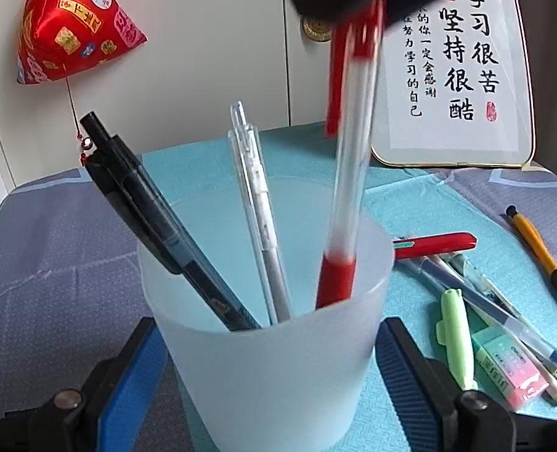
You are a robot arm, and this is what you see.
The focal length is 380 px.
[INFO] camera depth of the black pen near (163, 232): 10.8 cm
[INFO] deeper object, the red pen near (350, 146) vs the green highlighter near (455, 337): the green highlighter
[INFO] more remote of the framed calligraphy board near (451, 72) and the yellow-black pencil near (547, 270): the framed calligraphy board
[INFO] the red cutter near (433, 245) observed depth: 22.3 cm
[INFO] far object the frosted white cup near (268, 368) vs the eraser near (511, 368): the eraser
